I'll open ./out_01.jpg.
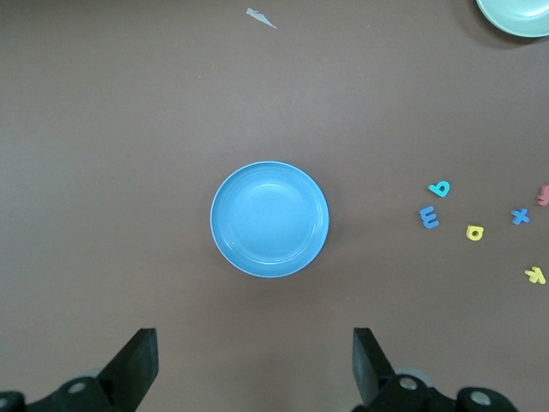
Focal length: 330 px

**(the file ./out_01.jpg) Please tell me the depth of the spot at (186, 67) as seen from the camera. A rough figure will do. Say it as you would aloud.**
five hundred forty-seven millimetres

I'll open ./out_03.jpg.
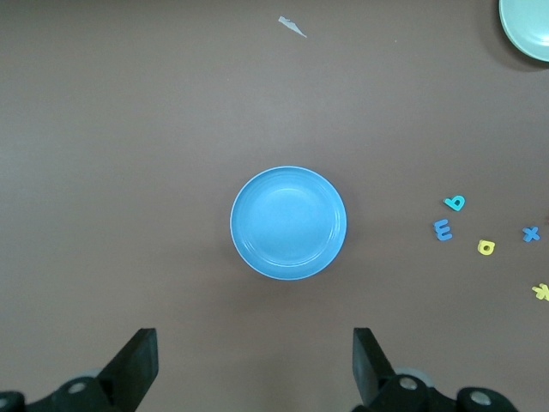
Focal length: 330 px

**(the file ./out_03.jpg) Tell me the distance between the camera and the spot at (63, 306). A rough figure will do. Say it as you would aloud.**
six hundred twenty-three millimetres

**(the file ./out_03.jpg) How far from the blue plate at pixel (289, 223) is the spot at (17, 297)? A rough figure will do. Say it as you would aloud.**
five hundred thirty-one millimetres

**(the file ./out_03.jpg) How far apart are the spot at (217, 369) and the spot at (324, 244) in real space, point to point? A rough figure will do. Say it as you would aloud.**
three hundred seventeen millimetres

